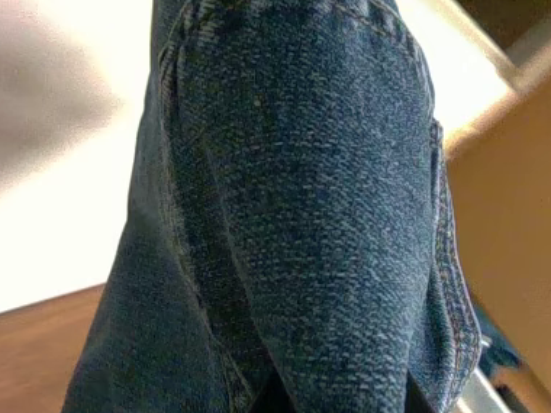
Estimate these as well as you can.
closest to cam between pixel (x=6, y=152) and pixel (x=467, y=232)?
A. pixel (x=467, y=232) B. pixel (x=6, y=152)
B
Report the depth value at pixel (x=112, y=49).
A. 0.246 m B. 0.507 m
A
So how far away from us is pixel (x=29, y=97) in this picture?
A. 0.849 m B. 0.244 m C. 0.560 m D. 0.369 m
B
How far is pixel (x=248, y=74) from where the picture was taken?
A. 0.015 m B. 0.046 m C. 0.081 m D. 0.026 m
C
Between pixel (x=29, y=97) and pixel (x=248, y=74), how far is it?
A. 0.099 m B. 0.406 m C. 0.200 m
C
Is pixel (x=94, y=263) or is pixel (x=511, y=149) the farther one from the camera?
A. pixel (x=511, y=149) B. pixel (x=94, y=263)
A
